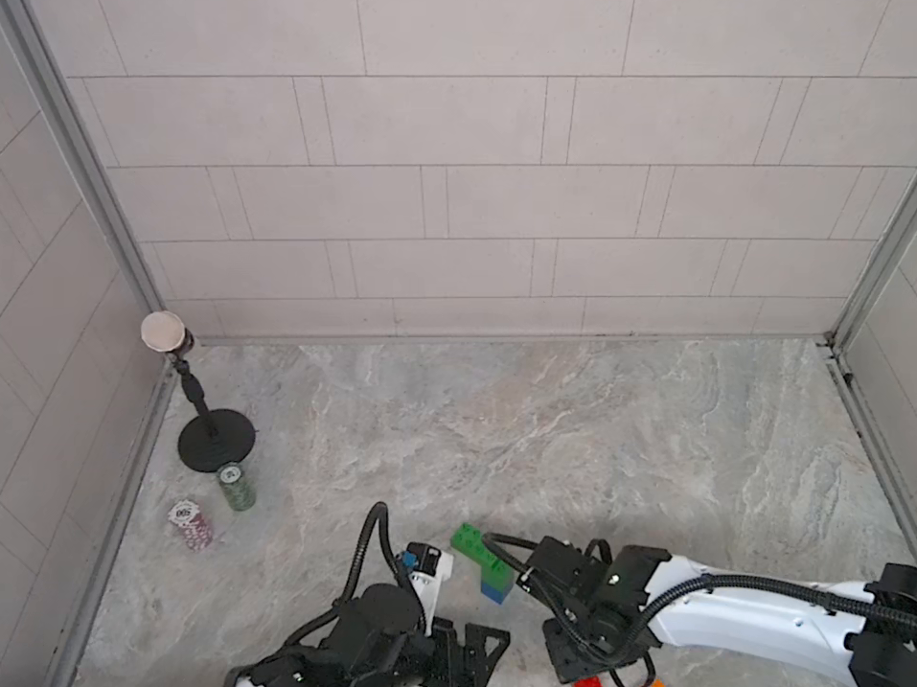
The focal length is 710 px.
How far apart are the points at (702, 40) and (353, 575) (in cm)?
76.1
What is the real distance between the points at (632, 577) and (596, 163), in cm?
61.9
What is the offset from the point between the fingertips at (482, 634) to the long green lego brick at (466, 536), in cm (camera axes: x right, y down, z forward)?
-2.0, -10.0, 6.6
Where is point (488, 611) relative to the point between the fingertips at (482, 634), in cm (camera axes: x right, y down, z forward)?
0.8, 0.3, 9.6
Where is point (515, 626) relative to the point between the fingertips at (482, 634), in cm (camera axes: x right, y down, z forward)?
4.3, 2.0, 9.1
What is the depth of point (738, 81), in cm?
91.2
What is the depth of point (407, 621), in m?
0.630
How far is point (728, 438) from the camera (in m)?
1.083
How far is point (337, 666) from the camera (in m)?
0.622
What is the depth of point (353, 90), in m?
0.920
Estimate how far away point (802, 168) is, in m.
1.002
